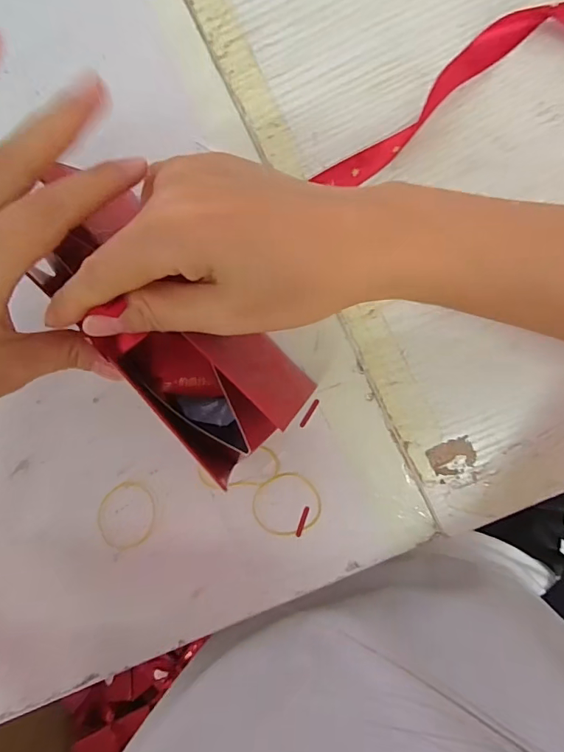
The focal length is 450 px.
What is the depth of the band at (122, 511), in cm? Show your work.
Edge pixels: (126, 480), (126, 550)
True span: about 4.4 cm
Apparent span = 550 - 480 = 70 px
Distance = focal length * true span / apparent span = 450 * 4.4 / 70 = 28.3 cm
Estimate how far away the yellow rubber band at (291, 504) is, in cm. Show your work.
Edge pixels: (252, 504), (321, 504)
True span: about 4.2 cm
Apparent span = 321 - 252 = 69 px
Distance = focal length * true span / apparent span = 450 * 4.2 / 69 = 27.4 cm
